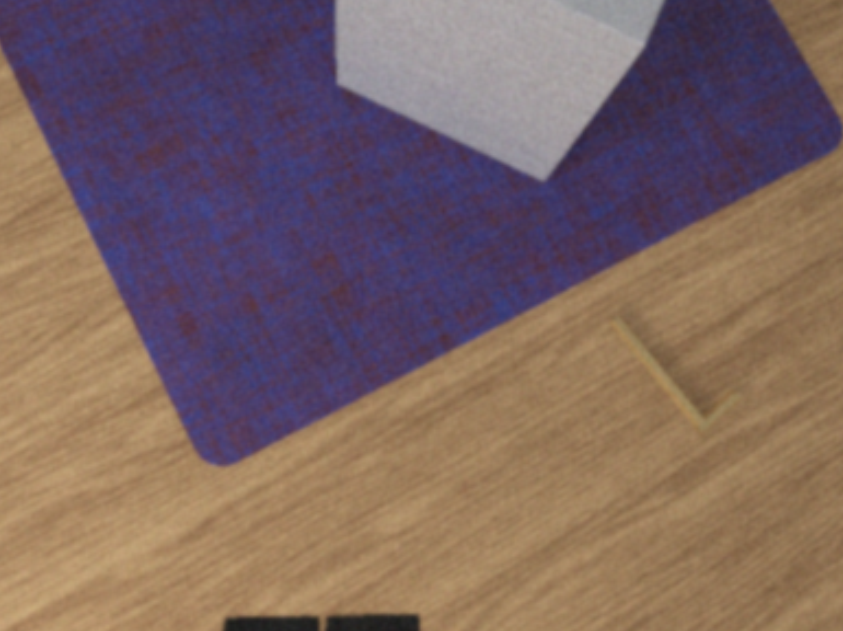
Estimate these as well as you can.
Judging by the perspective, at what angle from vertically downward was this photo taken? 9°
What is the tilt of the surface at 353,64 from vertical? 0°
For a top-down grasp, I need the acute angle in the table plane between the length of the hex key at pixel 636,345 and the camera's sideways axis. 51°
